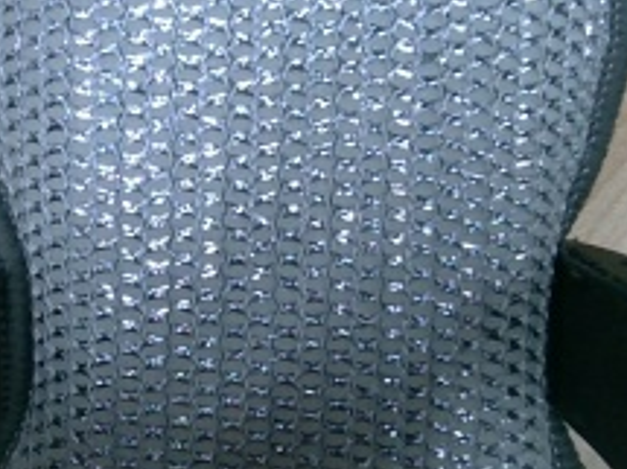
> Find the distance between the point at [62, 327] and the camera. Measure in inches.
3.1 in, roughly.
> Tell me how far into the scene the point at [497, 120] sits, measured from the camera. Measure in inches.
Maybe 3.4 in.
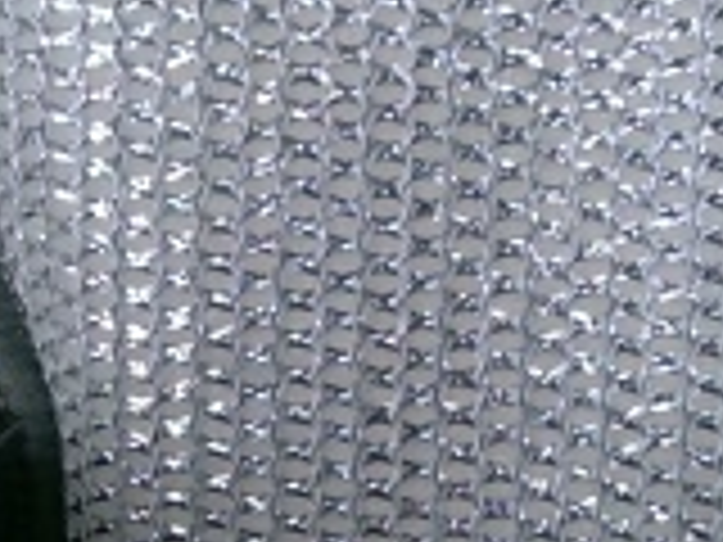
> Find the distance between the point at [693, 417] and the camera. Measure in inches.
3.2 in, roughly.
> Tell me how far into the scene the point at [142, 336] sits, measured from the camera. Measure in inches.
Maybe 3.1 in.
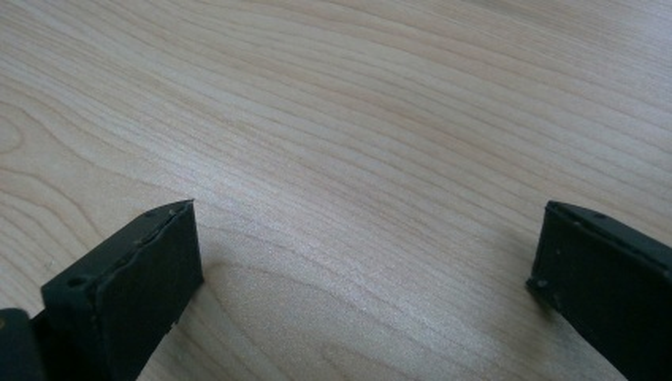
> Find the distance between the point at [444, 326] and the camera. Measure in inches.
3.6 in, roughly.
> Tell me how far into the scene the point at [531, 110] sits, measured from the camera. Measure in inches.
Maybe 4.8 in.
